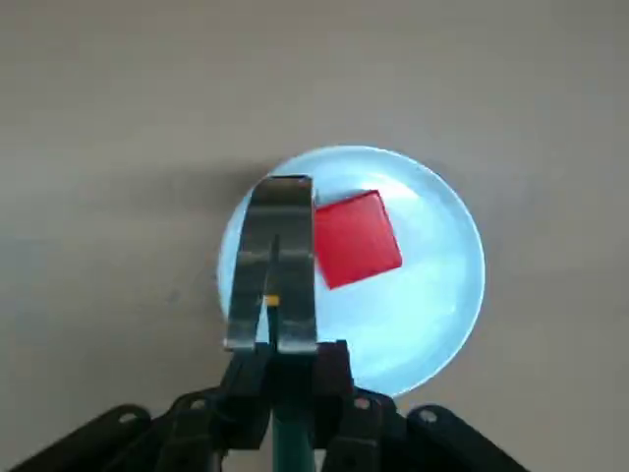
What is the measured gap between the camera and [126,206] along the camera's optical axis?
0.276m

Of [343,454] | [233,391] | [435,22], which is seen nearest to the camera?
[343,454]

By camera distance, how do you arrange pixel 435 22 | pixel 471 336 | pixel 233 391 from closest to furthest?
pixel 233 391 < pixel 435 22 < pixel 471 336

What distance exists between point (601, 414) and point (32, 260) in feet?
1.482

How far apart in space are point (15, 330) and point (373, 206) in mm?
292

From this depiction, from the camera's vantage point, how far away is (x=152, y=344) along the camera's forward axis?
0.961 ft

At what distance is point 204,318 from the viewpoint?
0.288m

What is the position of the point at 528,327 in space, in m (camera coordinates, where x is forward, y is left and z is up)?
(0.283, -0.158, -0.066)

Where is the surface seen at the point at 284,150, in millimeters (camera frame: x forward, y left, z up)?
(267, 23, 63)

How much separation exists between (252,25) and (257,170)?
0.318ft

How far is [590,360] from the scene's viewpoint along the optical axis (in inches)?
11.26

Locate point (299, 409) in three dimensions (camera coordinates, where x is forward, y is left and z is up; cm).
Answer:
(12.4, 0.6, -5.5)

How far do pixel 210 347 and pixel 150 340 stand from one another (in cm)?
4.7

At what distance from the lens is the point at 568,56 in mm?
253

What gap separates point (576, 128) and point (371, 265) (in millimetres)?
177

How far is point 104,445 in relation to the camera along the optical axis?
8.8 cm

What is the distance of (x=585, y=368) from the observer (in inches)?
11.30

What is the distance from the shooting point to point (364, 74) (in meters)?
0.257

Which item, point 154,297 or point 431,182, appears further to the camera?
point 154,297

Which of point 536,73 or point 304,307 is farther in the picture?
point 536,73

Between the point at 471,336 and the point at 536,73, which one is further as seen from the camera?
the point at 471,336

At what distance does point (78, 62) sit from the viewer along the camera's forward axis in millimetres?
261

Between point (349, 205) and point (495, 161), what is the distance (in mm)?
120
